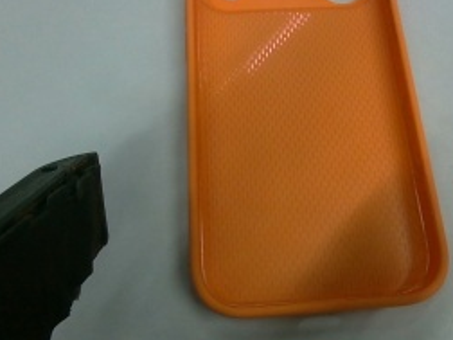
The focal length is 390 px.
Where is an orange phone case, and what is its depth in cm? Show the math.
Location: (302, 135)
Opposite edges: (189, 128), (421, 124)
Apparent size = √((421 - 189)² + (128 - 124)²) = 232 px
Actual size ≈ 7.6 cm
Depth = focal length · actual size / apparent size = 390 · 7.6 / 232 = 12.8 cm
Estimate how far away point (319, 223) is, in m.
0.12
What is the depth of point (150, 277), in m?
0.12
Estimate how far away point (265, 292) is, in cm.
11.6
